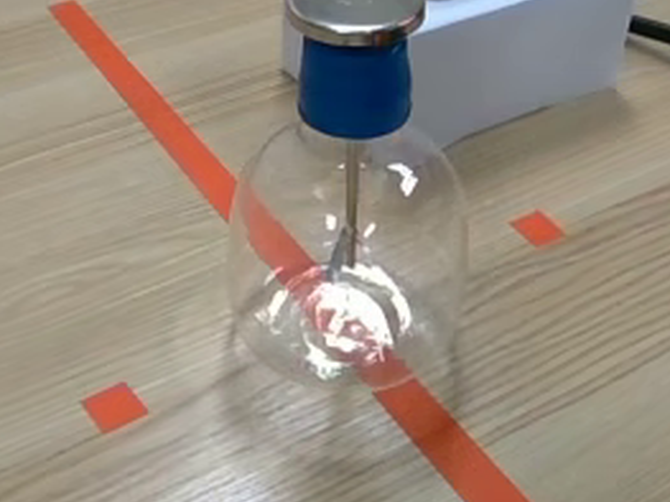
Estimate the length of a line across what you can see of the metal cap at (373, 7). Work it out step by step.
Physical size ≈ 4.5 cm
Endpoints: (289, 7), (424, 7)
Size in pixels = 424 - 289 = 135 px
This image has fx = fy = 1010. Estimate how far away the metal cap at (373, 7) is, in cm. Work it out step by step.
Distance from the camera = focal length * physical size / size in pixels = 1010 * 4.5 / 135 = 33.7 cm
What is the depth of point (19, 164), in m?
0.526
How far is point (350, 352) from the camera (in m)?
0.381
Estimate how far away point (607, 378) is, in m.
0.400
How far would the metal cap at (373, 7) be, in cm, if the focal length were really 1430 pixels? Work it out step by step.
Distance from the camera = focal length * physical size / size in pixels = 1430 * 4.5 / 135 = 47.7 cm
